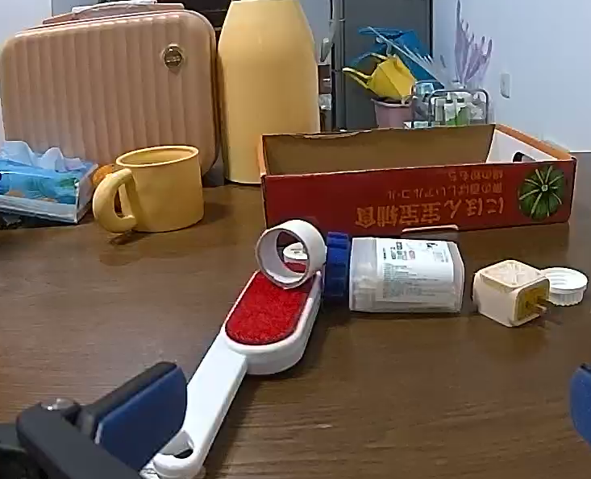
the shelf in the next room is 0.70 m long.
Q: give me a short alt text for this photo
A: assorted household items on a brown tabletop, seen from a gripper's camera.
Q: what is distance between the white pill bottle at pixel x=400, y=275 and the spot at x=274, y=36
Round it. Answer in a sentence.
A: The real-world distance between the white pill bottle at pixel x=400, y=275 and the spot at x=274, y=36 is approximately 0.45 metres.
Q: The lint brush at pixel x=255, y=340 from the spot at x=14, y=408, distance? Round it. Answer in a sentence.
A: The vector from the lint brush at pixel x=255, y=340 to the spot at x=14, y=408 has a length of 0.17 metres.
Q: How far is the spot at x=274, y=36 from where the picture was taken? Round it. Answer in a sentence.
A: The spot at x=274, y=36 is at a depth of 0.76 metres.
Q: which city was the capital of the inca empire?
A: cusco was the capital of the inca empire.
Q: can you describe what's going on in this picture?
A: a brown table holds a bunch of everyday items, including a brush with a red pad, a clear bottle lying on its side and an open cardboard box. behind them are a pink ribbed case and a tall yellow container, with some plants and garden-type things further back. dark and blue gripper parts poke in at the bottom and right edges.
Q: What distance separates the lint brush at pixel x=255, y=340 from the camera? Round it. Answer in a sentence.
A: The lint brush at pixel x=255, y=340 lies at roughly 0.37 metres from the camera.
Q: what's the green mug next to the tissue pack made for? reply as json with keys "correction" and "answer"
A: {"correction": "the mug is yellow, not green", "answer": "holding drinks"}
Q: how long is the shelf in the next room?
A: 0.70 m
